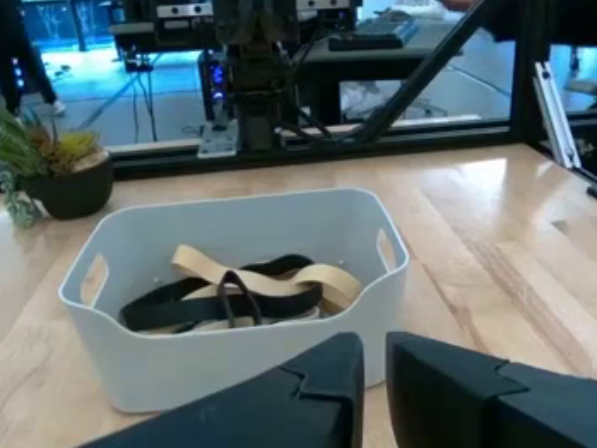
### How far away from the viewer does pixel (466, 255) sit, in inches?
approximately 18.6in

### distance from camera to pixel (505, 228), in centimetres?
approximately 51.3cm

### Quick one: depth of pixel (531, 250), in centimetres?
approximately 47.0cm

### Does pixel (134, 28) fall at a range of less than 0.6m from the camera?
no

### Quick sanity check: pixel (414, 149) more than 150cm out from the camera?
no

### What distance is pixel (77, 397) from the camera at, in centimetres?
approximately 34.6cm

